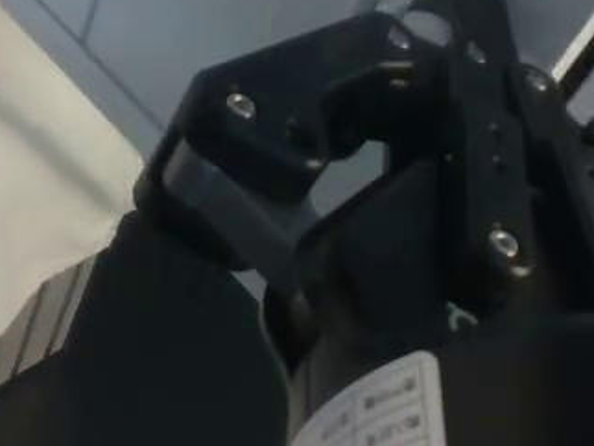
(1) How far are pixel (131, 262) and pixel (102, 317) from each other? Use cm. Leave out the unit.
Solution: 7.1
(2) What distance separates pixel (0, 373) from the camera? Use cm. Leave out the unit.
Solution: 108.2
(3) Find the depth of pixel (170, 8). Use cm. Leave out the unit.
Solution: 36.2
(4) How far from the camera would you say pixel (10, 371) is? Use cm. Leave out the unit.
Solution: 109.7
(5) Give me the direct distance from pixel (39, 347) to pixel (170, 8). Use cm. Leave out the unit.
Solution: 79.4
